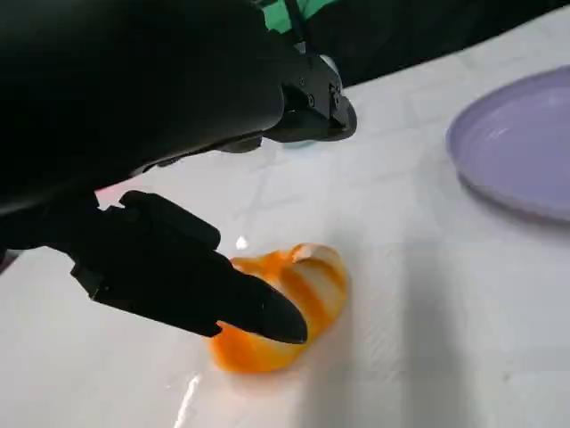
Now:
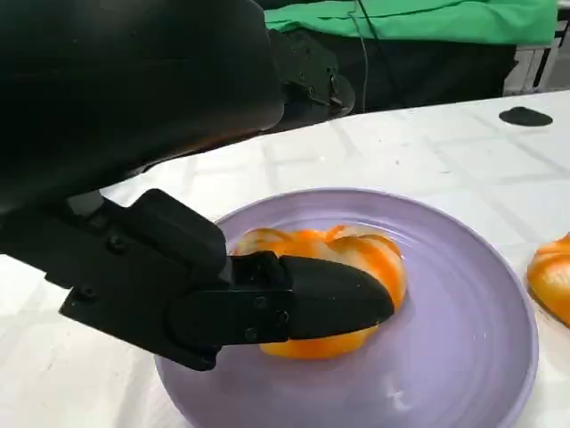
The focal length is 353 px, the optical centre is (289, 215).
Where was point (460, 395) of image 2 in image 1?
out of view
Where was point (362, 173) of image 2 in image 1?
out of view
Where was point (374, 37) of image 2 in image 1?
out of view
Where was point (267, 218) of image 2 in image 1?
[516, 97]
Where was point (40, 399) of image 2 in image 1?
[384, 221]
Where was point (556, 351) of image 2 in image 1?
out of view
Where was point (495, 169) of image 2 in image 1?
out of view
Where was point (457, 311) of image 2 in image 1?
out of view
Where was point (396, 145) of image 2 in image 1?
out of view
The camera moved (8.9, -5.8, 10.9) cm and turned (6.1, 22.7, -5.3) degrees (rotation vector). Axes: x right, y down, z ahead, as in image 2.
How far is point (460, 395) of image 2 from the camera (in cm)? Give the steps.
Match in image 1: out of view, so can't triangulate
Estimated depth ≈ 16.0 cm
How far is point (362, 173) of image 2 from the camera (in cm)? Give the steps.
Match in image 1: out of view, so can't triangulate
Estimated depth ≈ 35.3 cm
